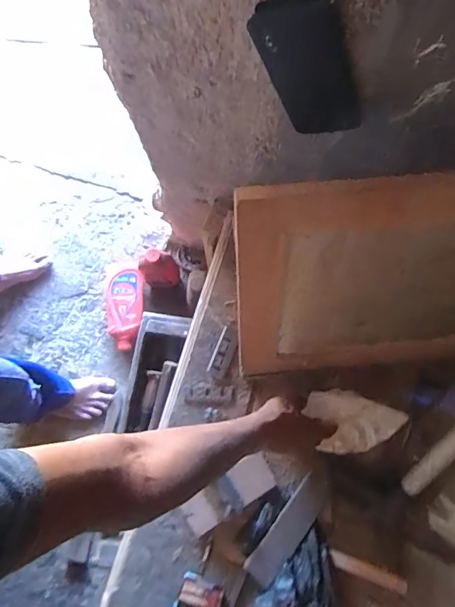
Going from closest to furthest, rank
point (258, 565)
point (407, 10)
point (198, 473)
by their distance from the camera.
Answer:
point (407, 10) → point (198, 473) → point (258, 565)

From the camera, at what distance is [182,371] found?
743mm

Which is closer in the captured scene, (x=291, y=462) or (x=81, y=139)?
(x=291, y=462)

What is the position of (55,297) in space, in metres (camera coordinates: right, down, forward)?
(-0.509, -0.023, 1.258)

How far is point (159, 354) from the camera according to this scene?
104.4 centimetres

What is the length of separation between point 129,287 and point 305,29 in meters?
0.915

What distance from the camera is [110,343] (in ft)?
4.021

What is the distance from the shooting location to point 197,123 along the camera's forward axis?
61.2cm

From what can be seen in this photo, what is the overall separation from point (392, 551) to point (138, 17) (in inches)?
32.72

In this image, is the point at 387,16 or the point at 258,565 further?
the point at 258,565

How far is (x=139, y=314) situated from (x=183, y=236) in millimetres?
256

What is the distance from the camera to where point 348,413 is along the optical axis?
0.703 m

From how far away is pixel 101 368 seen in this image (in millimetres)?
1205

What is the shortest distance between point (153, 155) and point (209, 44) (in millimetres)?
324

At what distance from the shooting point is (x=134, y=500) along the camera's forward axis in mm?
387

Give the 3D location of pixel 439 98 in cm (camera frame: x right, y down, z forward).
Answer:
(22.5, -21.9, 42.2)

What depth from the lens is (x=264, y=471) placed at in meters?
0.716

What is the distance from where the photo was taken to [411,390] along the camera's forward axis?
0.718m

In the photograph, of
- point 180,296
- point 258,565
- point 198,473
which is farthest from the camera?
point 180,296

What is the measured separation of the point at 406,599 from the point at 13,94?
1.684 metres

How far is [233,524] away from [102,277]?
78.4 cm

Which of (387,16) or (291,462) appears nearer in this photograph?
(387,16)

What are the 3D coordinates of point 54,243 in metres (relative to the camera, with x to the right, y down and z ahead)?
(-0.529, -0.188, 1.277)
